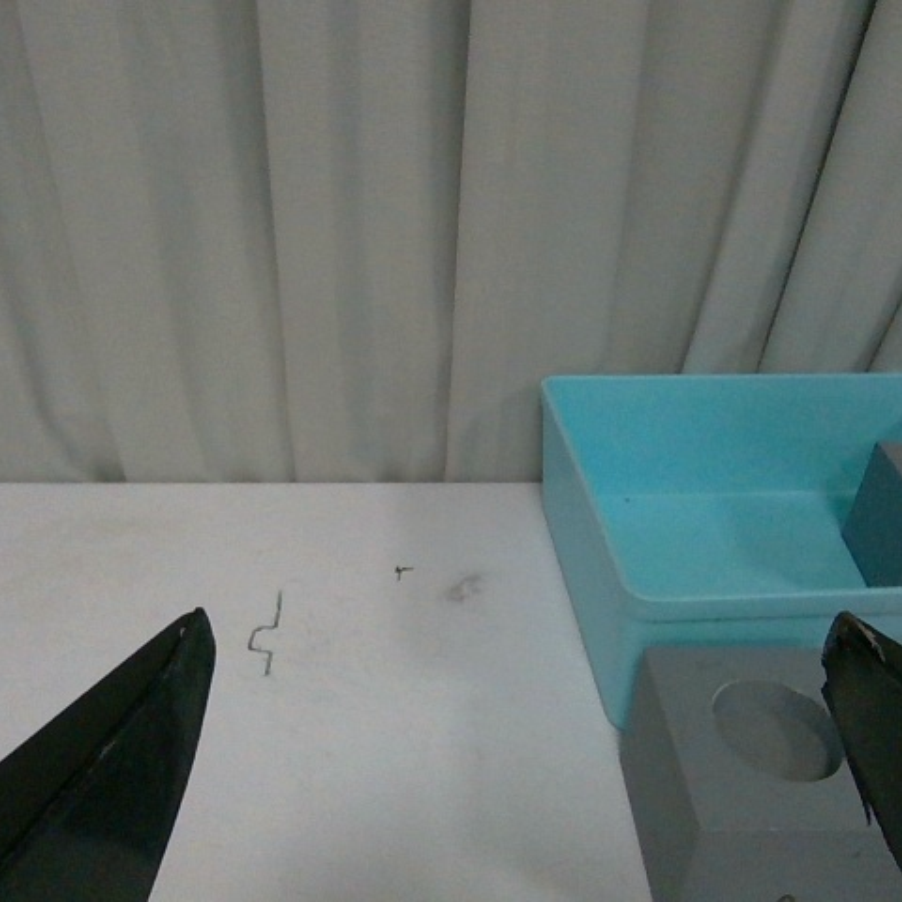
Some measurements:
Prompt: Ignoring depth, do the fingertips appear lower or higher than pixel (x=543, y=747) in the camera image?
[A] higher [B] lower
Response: A

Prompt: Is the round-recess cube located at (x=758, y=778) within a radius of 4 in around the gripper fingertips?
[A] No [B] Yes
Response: A

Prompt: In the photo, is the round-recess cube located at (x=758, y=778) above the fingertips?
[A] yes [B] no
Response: B

